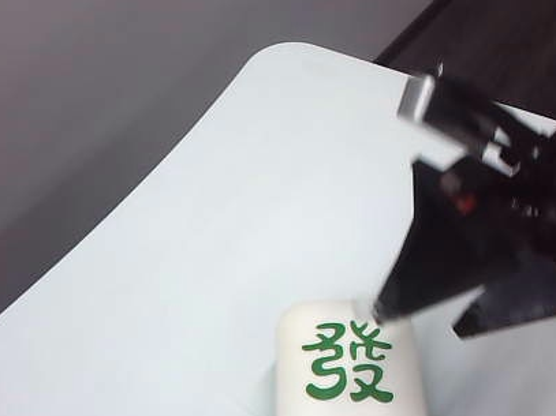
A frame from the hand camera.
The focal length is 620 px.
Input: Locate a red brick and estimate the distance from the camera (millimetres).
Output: Red brick not visible.
Input: What's the depth to the point at (518,213) (millimetres)? A rough figure will do.
Output: 261 millimeters.
Input: How far would I have to move to get from the point at (287,139) to the point at (533,22) in a straight line (millimetres)? A rough figure will do.
Output: 1319 millimeters.
Input: Depth to the mahjong, please. Report lengths in millimetres. A rough figure will do.
Output: 350 millimeters.
